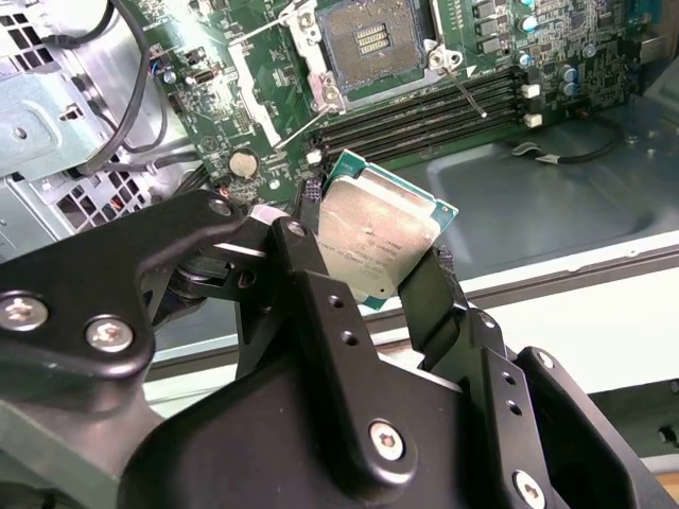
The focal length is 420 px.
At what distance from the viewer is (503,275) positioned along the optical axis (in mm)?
183

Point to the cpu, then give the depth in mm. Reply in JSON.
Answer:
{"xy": [377, 239], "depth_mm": 152}

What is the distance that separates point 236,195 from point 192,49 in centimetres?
10.6

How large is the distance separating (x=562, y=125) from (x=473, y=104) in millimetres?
65

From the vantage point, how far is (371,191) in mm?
146

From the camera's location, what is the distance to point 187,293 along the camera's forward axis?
0.343ft

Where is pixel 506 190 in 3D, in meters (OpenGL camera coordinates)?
(0.104, 0.037, -0.257)

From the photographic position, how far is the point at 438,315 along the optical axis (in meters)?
0.134

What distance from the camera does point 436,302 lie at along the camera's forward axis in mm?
137

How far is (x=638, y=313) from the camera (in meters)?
0.195

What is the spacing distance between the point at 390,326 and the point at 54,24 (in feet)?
0.945

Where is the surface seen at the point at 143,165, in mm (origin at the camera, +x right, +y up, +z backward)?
(-152, 67, -328)

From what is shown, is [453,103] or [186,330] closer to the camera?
[186,330]

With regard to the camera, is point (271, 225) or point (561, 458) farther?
point (271, 225)

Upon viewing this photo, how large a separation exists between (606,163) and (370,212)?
0.175 metres

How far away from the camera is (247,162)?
1.009ft

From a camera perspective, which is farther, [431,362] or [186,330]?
[186,330]

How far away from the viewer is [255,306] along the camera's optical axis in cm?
11.5
